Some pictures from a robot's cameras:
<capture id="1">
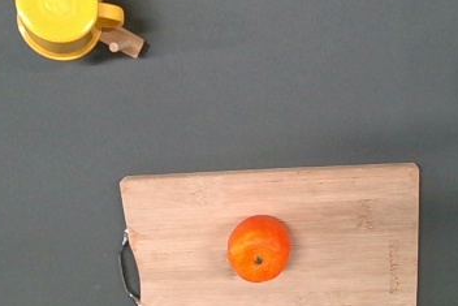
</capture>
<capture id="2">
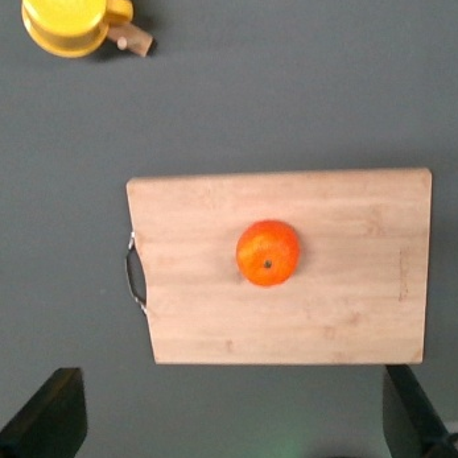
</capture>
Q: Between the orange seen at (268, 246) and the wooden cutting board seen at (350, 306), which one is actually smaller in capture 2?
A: The orange.
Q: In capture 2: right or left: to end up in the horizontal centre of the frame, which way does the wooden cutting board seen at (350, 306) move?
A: Left.
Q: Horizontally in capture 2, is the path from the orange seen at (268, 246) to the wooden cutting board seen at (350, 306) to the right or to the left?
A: Right.
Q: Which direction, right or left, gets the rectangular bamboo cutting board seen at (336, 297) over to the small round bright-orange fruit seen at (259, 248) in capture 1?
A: Left.
